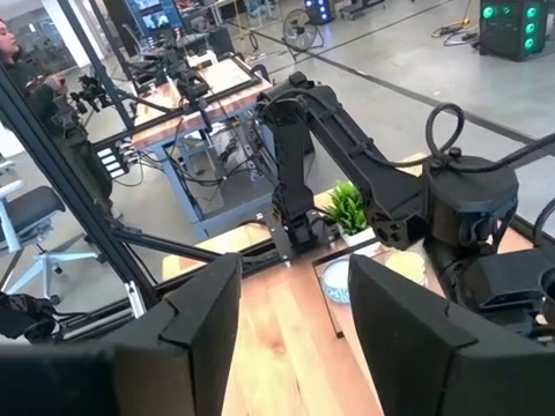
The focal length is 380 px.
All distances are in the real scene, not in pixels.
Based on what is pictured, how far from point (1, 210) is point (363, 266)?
271.7 centimetres

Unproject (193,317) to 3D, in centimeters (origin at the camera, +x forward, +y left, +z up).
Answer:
(6.7, 1.5, -2.0)

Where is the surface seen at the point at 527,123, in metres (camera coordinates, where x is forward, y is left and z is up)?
(2.476, -1.623, 0.552)

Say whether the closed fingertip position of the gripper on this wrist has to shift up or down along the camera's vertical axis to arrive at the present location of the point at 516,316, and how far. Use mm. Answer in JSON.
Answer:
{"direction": "down", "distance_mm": 68}

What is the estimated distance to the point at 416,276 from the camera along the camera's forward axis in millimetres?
500

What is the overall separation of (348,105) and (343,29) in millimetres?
2720

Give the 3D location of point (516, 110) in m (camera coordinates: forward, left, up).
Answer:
(2.631, -1.647, 0.675)

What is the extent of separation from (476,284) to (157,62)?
2662 millimetres

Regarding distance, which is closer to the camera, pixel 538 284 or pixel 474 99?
pixel 538 284

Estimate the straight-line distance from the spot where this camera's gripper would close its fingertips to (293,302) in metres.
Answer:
0.652

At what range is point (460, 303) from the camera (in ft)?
1.089

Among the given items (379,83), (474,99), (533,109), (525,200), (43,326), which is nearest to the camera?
(43,326)

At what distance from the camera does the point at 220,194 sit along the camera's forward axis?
2.506 meters

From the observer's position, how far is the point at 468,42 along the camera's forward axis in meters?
3.928

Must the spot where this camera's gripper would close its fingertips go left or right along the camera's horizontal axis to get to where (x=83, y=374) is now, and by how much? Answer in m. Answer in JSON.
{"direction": "left", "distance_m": 0.024}

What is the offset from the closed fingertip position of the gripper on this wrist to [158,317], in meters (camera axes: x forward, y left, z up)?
(-0.042, 0.028, -0.002)

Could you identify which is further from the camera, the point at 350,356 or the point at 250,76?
the point at 250,76

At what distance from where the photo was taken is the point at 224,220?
7.529 ft

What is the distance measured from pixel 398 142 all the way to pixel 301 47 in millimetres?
3282

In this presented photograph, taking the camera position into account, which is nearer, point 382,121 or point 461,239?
point 461,239

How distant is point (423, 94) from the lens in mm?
3262

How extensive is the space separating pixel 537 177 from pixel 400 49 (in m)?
2.867

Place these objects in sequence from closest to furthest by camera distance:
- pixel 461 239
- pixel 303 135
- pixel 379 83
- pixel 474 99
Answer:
pixel 461 239 → pixel 303 135 → pixel 474 99 → pixel 379 83

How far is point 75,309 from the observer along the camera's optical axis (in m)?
2.345

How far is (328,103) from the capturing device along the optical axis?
49.0 centimetres

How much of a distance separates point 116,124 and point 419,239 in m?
2.007

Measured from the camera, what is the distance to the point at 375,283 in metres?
0.087
